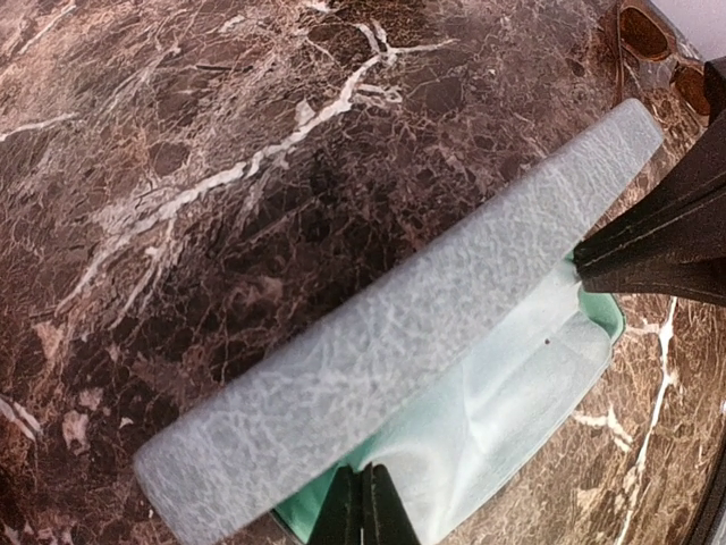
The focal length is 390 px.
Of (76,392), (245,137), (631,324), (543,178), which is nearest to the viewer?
(543,178)

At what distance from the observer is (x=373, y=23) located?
17.5 cm

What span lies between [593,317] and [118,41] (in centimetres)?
25.8

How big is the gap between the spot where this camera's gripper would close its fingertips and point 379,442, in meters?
0.012

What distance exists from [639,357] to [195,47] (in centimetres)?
27.3

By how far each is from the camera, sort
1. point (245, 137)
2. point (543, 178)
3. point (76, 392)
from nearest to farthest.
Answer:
1. point (543, 178)
2. point (76, 392)
3. point (245, 137)

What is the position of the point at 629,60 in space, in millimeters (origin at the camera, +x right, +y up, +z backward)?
(224, 173, -228)

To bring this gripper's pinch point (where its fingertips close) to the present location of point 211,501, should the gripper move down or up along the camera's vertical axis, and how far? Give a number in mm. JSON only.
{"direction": "up", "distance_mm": 24}

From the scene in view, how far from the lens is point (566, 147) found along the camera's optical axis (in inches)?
2.93

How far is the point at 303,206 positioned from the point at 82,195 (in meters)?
0.092

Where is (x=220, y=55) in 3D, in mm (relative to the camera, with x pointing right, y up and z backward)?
(-61, 101, -154)

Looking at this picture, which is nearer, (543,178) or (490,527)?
(543,178)

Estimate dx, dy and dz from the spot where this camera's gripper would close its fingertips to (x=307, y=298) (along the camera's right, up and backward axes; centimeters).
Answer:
(-1.9, 4.5, -4.6)

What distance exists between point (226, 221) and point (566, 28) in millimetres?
268

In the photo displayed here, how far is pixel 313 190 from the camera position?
0.486ft

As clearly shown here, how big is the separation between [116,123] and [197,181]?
5.1 cm

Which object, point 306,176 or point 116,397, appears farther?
point 306,176

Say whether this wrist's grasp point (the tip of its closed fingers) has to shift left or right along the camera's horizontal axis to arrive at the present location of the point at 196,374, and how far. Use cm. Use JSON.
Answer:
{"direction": "left", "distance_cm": 5.7}

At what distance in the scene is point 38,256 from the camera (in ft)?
0.393

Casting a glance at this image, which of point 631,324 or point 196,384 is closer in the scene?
point 196,384

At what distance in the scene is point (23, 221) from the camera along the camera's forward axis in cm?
12.0

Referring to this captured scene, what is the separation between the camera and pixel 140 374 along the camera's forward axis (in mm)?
121

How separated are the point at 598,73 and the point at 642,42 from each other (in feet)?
0.287

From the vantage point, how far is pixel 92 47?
5.60 inches

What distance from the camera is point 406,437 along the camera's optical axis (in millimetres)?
107

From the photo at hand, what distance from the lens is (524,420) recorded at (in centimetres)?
13.1

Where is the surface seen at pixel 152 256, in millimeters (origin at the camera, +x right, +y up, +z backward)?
(-74, 7, -130)
